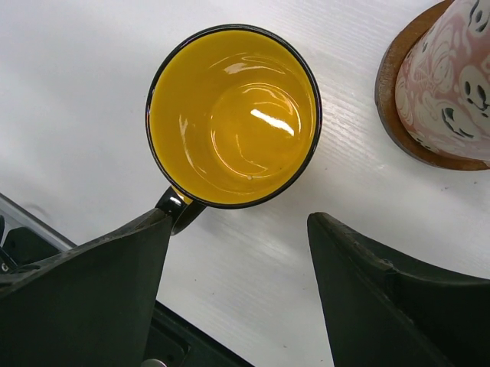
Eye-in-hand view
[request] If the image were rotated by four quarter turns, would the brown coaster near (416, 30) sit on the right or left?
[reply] right
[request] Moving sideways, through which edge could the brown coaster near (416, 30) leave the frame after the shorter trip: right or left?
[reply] right
